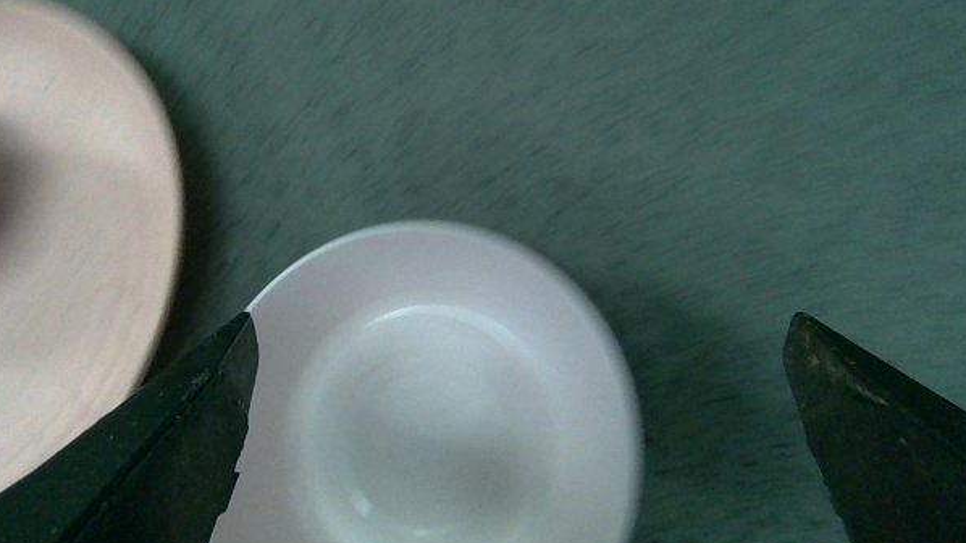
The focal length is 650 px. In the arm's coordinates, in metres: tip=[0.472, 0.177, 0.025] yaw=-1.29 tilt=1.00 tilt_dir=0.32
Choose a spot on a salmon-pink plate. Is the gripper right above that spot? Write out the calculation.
Salmon-pink plate: at (55, 128)
Where the gripper would land: (502, 424)
Error right in the image ≈ -0.172 m
Error up in the image ≈ 0.106 m
Image right, in the arm's axes = (cos(yaw), sin(yaw)) = (cos(-1.29), sin(-1.29)) = (0.277, -0.961)
Image up, in the arm's axes = (-sin(yaw), cos(yaw)) = (0.961, 0.277)
Move = error right * image right + error up * image up = -0.172 * (0.277, -0.961) + 0.106 * (0.961, 0.277) = (0.054, 0.195) m
Target = tip + move = (0.472, 0.177) + (0.054, 0.195) = (0.526, 0.372) m
Length of the move = sqrt(0.054^2 + 0.195^2) = 0.202 m
Lined up (within 0.02 m)? 0.202 >= 0.02, so no
